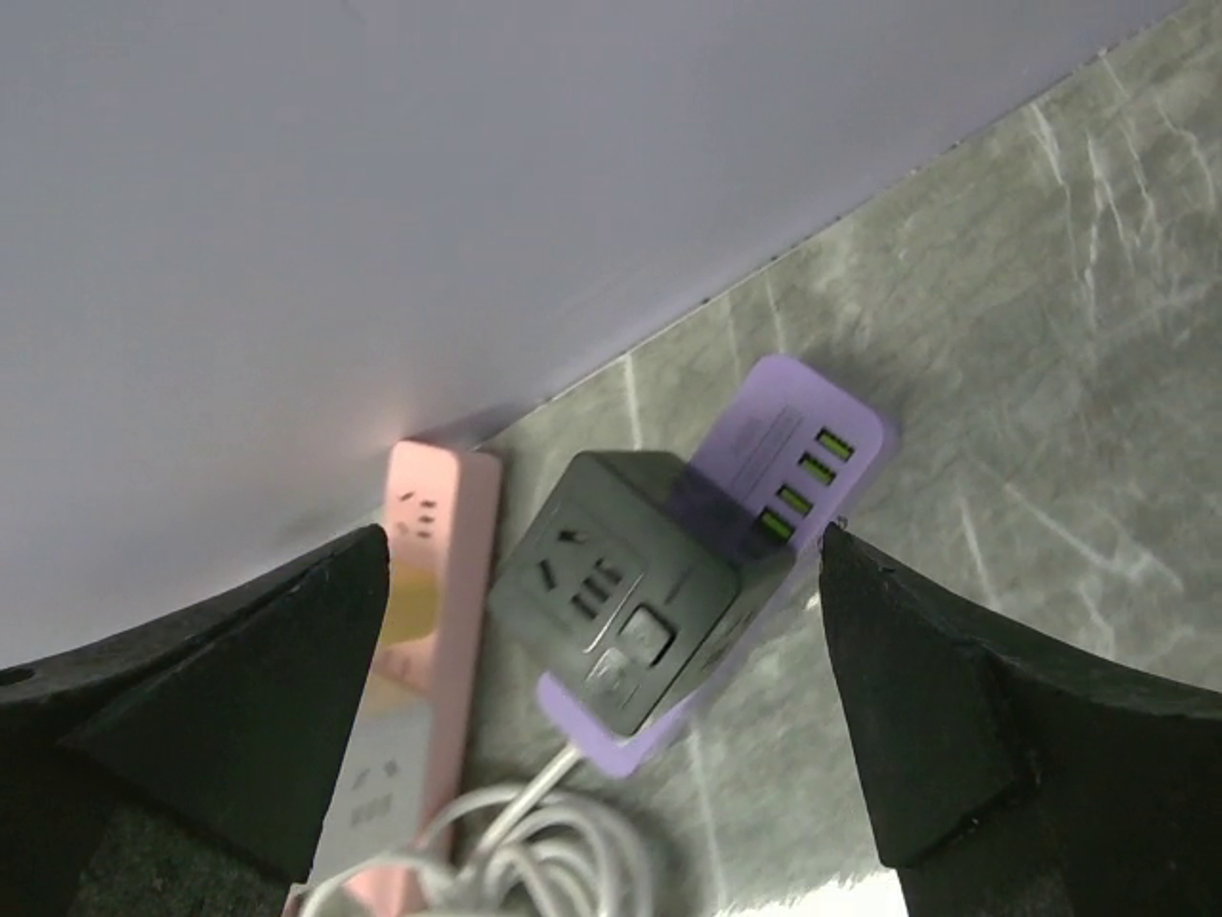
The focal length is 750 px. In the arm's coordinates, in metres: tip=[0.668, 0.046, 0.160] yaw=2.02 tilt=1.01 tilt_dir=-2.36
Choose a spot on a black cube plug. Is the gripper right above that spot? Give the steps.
Black cube plug: pixel (638, 574)
Where the gripper would land: (702, 535)
Error right in the picture: about -0.016 m
Error up in the picture: about -0.010 m
Picture right, in the arm's axes = (cos(yaw), sin(yaw)) = (cos(2.02), sin(2.02)) = (-0.434, 0.901)
Picture up, in the arm's axes = (-sin(yaw), cos(yaw)) = (-0.901, -0.434)
Move = error right * picture right + error up * picture up = -0.016 * (-0.434, 0.901) + (-0.010) * (-0.901, -0.434) = (0.016, -0.010) m
New position = tip + move = (0.668, 0.046) + (0.016, -0.010) = (0.684, 0.036) m
Length of the move = sqrt(0.016^2 + (-0.010)^2) = 0.019 m
Lined up (within 0.02 m)? 0.019 < 0.02, so yes
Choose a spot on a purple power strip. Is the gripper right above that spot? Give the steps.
Purple power strip: pixel (787, 405)
Where the gripper would land: (702, 535)
Error right in the picture: about 0.007 m
Error up in the picture: about 0.040 m
Picture right, in the arm's axes = (cos(yaw), sin(yaw)) = (cos(2.02), sin(2.02)) = (-0.434, 0.901)
Picture up, in the arm's axes = (-sin(yaw), cos(yaw)) = (-0.901, -0.434)
Move = error right * picture right + error up * picture up = 0.007 * (-0.434, 0.901) + 0.040 * (-0.901, -0.434) = (-0.039, -0.011) m
New position = tip + move = (0.668, 0.046) + (-0.039, -0.011) = (0.629, 0.035) m
Length of the move = sqrt((-0.039)^2 + (-0.011)^2) = 0.041 m
Lined up (within 0.02 m)? 0.041 >= 0.02, so no
